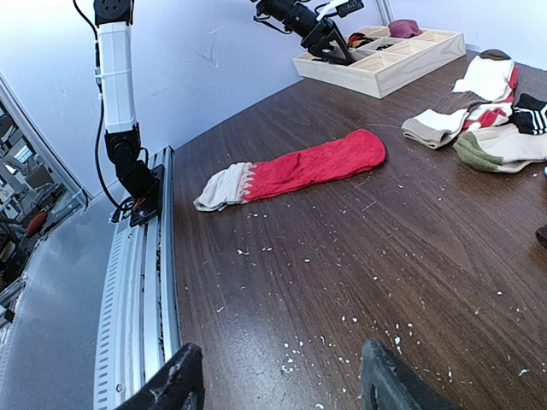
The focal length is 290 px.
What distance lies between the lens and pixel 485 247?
0.205 metres

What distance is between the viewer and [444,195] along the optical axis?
0.265 metres

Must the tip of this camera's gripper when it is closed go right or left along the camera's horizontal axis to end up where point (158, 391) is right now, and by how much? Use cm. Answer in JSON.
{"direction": "left", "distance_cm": 3.2}

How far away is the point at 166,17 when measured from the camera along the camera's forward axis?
0.554 m

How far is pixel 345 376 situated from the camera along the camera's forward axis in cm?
18.5

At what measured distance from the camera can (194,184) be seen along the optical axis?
503 mm

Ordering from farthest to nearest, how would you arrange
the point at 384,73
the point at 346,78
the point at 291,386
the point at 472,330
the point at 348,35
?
the point at 348,35 → the point at 346,78 → the point at 384,73 → the point at 291,386 → the point at 472,330

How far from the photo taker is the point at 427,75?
0.464 meters

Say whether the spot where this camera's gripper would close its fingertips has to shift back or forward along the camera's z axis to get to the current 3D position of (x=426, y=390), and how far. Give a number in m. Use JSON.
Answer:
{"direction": "back", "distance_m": 0.035}

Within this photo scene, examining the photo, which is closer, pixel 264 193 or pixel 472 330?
pixel 472 330

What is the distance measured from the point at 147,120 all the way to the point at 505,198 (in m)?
0.743

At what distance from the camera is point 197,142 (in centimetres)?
66.3

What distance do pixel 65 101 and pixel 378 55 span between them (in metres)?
0.739

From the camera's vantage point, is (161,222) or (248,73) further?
(248,73)

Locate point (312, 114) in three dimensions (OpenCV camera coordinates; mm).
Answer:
(65, -165, 517)

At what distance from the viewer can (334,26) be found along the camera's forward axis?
1.633 feet

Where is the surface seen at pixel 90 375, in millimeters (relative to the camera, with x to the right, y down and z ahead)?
(-232, 214, 264)

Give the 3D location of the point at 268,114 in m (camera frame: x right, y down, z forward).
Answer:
(-0.018, -0.187, 0.598)

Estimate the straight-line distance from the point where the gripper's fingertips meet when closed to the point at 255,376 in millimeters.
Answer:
150

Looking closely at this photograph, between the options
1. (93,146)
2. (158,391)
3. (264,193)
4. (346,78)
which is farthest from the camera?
(93,146)

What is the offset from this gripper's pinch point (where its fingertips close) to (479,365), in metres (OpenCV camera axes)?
(0.138, 0.057, 0.053)

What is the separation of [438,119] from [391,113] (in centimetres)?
8.5

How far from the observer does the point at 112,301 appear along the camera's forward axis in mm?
352

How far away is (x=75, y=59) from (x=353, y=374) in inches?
31.45

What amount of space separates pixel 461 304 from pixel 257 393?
176 mm

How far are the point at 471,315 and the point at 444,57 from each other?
509mm

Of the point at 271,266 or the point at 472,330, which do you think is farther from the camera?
the point at 271,266
